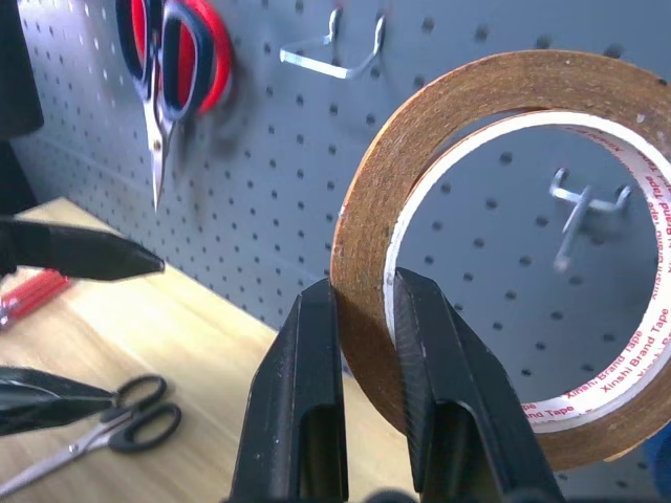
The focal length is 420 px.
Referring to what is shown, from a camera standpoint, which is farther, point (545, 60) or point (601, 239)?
point (601, 239)

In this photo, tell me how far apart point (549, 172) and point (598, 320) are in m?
0.085

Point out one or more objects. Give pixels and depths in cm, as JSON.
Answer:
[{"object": "black-handled scissors", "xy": [116, 424], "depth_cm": 31.7}]

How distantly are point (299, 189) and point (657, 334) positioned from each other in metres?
0.219

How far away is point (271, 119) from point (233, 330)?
0.695 ft

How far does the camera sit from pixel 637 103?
0.096 meters

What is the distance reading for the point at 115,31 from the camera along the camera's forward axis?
1.041 feet

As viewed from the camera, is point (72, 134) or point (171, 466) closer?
point (171, 466)

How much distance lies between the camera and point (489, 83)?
0.095m

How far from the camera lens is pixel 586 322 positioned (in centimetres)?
21.6

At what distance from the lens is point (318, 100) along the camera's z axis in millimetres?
240

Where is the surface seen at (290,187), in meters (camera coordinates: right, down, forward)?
(-0.027, -0.045, 0.290)

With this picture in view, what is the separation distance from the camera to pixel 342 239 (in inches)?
3.90

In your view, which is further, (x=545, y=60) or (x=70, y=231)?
(x=70, y=231)

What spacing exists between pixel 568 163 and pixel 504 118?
10.6 cm

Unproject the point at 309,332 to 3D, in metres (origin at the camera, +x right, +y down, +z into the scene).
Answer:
(-0.004, 0.015, 0.077)

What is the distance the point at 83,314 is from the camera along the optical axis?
406mm

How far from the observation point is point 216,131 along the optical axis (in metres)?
0.306
